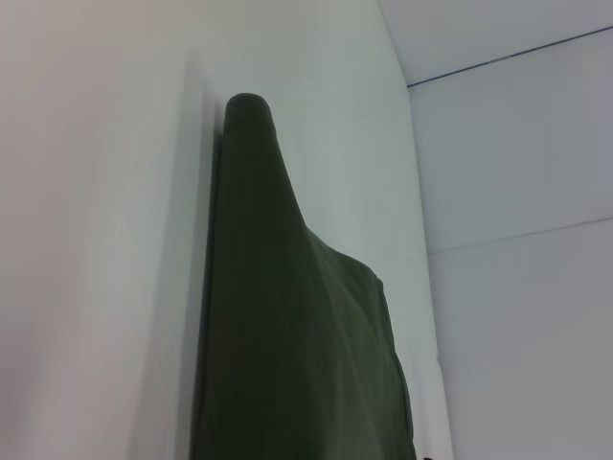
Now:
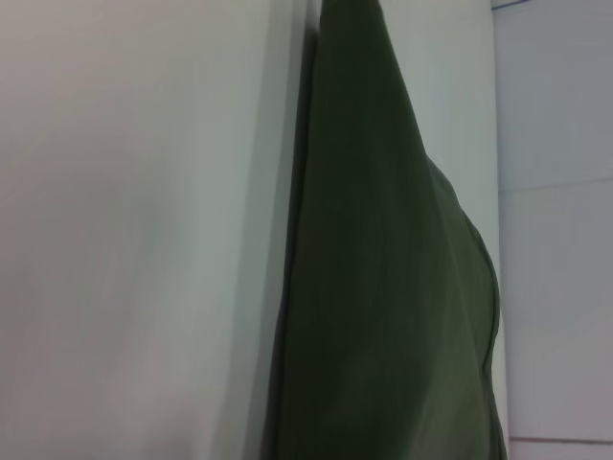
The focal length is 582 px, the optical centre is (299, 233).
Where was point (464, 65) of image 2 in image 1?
[383, 144]
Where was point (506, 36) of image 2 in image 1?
[422, 110]
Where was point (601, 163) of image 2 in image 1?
[516, 220]
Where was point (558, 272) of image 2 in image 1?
[490, 324]
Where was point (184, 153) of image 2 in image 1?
[125, 285]
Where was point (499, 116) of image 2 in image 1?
[423, 182]
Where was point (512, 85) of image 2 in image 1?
[432, 154]
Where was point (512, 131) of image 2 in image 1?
[436, 195]
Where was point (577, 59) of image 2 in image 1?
[486, 128]
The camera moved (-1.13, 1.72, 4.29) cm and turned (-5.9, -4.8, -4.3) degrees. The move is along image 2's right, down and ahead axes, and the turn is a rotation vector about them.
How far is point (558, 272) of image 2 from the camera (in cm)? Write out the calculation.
In image 1: (490, 324)
Lens distortion: small
Corrected for the turn = (490, 324) rotated by (5.9, 4.8, 4.3) degrees = (538, 281)
Parallax in x = 538 - 558 = -20 px
Pixels from centre = 538 - 299 = 239 px
Depth = (focal length * move right - pixels from centre * move ahead) / parallax = (582 * (-1.13) - 239 * 4.29) / (-20) = (-657.66 - 1025.31) / (-20) = -1682.97 / (-20) = 84.1 cm
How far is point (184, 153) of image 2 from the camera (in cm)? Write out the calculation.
In image 1: (125, 285)
Lens distortion: small
Corrected for the turn = (125, 285) rotated by (5.9, 4.8, 4.3) degrees = (176, 213)
Parallax in y = 213 - 153 = 60 px
Pixels from centre = 213 - 233 = -20 px
Depth = (focal length * move down - pixels from centre * move ahead) / parallax = (582 * 1.72 - (-20) * 4.29) / 60 = (1001.04 - (-85.8)) / 60 = 1086.84 / 60 = 18.1 cm
